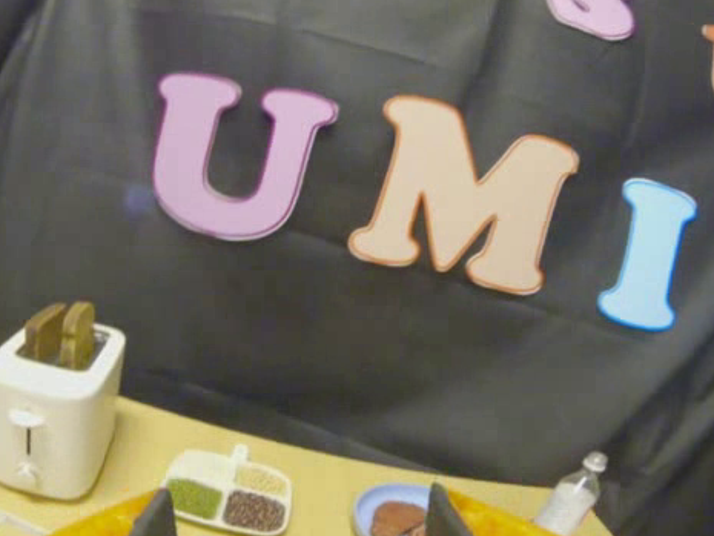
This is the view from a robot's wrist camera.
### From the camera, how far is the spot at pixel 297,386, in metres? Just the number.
0.840

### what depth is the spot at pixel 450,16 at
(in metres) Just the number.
0.780

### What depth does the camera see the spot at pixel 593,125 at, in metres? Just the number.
0.810

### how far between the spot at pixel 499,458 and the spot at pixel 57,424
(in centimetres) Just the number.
76.2

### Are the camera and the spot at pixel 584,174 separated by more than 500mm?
yes

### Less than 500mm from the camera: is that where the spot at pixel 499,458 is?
no

